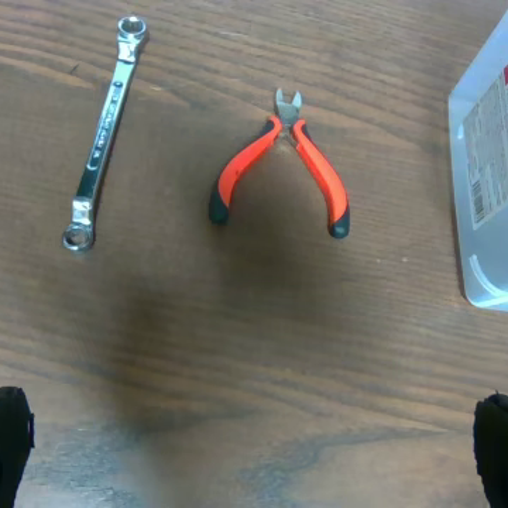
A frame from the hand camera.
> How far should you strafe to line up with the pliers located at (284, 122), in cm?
From here, 2.0 centimetres to the right.
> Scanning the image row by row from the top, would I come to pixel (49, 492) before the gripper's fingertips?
No.
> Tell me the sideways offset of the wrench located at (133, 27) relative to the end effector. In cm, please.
For the wrench located at (133, 27): 8.2 centimetres to the left.
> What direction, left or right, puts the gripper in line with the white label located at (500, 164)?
Right, judging by the image.
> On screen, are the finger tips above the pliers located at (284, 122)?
No.
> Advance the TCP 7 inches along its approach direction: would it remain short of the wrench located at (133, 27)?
Yes
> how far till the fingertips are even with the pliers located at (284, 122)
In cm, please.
Looks like 24.2 centimetres.
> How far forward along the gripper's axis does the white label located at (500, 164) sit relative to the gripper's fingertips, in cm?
15.5 centimetres.
